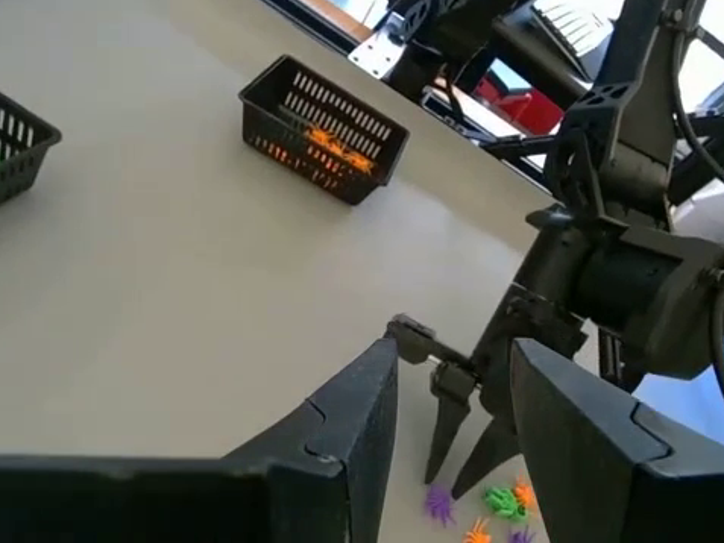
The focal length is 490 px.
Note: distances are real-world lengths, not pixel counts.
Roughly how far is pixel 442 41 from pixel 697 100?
10.818 feet

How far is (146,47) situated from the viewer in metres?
0.50

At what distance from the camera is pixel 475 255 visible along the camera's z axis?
1.764ft

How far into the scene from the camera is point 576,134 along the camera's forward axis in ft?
1.04

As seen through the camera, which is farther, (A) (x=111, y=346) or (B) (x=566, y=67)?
(B) (x=566, y=67)

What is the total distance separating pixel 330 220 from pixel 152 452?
0.835 feet

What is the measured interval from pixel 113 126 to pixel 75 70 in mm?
68

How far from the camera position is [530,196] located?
2.202ft

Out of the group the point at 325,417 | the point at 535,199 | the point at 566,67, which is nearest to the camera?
the point at 325,417

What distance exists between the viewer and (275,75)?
496mm

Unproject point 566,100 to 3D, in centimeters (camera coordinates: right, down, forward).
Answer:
(39.4, -32.8, 92.1)

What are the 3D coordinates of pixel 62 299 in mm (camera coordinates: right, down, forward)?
(-187, 18, 318)

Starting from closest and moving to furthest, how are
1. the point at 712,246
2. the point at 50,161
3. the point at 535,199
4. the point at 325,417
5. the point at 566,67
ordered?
the point at 325,417, the point at 712,246, the point at 50,161, the point at 535,199, the point at 566,67

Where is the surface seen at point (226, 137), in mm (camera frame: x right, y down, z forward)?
(-126, -126, 472)

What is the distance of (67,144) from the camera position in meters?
0.39

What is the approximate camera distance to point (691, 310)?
0.25 metres

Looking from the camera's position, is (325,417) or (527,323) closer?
(325,417)

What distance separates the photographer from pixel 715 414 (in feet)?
6.87

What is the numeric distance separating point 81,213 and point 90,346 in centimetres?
10.6

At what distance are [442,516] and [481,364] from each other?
0.362 feet

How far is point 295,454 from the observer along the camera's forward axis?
0.06 meters

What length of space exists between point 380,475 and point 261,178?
1.341 ft

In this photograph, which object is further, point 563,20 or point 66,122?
point 563,20
